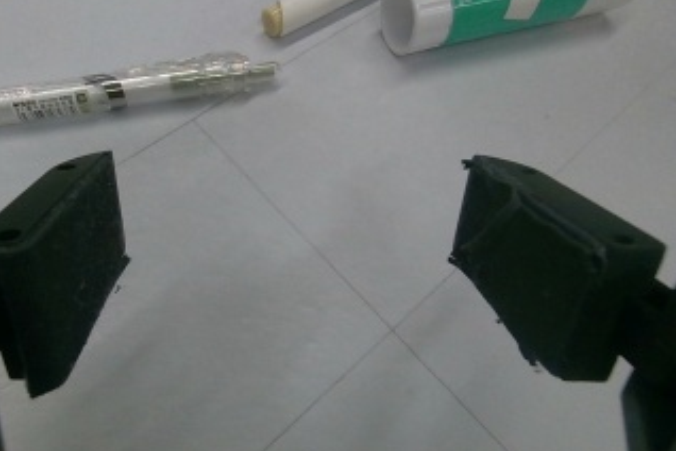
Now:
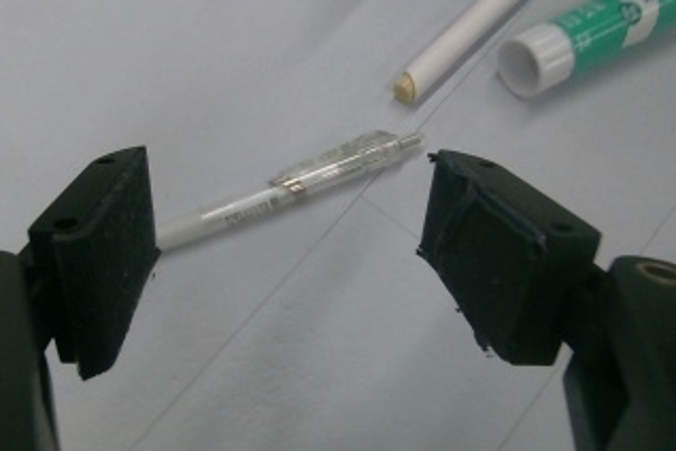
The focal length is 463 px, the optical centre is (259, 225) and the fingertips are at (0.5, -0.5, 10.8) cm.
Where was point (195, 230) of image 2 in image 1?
out of view
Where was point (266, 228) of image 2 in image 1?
[72, 134]
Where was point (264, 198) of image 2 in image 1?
[70, 92]
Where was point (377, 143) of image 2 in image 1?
[223, 62]
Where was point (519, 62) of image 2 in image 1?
[397, 10]
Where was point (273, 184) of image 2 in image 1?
[89, 80]
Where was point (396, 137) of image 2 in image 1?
[246, 60]
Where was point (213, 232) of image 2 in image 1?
out of view
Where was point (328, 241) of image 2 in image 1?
[141, 158]
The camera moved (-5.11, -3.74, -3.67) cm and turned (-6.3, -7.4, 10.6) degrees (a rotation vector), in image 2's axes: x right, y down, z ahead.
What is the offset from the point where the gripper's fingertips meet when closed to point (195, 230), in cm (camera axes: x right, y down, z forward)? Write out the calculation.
Same point in image 1: out of view, so can't triangulate
Depth ≈ 19.0 cm
Right of the camera = (x - centre x) * depth / focal length = (195 - 259) * 19.0 / 463 = -2.6 cm
Down from the camera = (y - centre y) * depth / focal length = (230 - 225) * 19.0 / 463 = 0.2 cm
Offset = (right, down, depth) - fingertips = (-2.6, 0.2, 19.0) - (0.5, -0.5, 10.8) = (-3.1, 0.7, 8.2) cm
Is that point where the fingertips would close? no
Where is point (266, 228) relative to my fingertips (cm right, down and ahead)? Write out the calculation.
Same point in image 1: (72, 134)
Lens distortion: small
With the camera's turn undone = (72, 134) rotated by (6.3, 7.4, -10.6) degrees = (117, 116)
Disparity in x = 117 - 266 = -149 px
Pixels from centre = 117 - 259 = -142 px
Depth = (focal length * move right - pixels from centre * move ahead) / disparity = (463 * (-5.11) - (-142) * (-3.67)) / (-149) = (-2365.93 - 521.14) / (-149) = -2887.07 / (-149) = 19.4 cm
Right of the camera = (x - centre x) * depth / focal length = (266 - 259) * 19.4 / 463 = 0.3 cm
Down from the camera = (y - centre y) * depth / focal length = (228 - 225) * 19.4 / 463 = 0.1 cm
Offset = (right, down, depth) - fingertips = (0.3, 0.1, 19.4) - (0.5, -0.5, 10.8) = (-0.2, 0.6, 8.6) cm
Is that point where the fingertips would close? no
